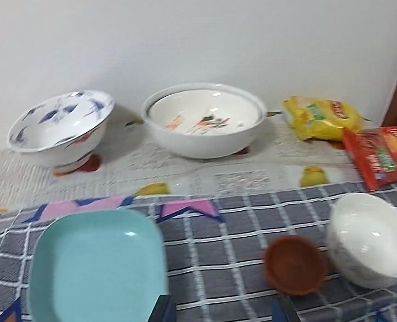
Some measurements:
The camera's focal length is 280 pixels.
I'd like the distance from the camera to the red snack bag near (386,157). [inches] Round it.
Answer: ~16 in
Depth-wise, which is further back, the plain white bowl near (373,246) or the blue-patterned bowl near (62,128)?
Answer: the blue-patterned bowl
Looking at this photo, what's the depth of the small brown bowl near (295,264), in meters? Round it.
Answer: ~0.28 m
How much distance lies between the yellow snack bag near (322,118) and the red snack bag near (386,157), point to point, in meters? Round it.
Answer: ~0.14 m
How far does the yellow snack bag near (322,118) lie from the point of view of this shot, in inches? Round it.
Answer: ~19 in
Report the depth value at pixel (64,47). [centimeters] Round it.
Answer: ~44 cm
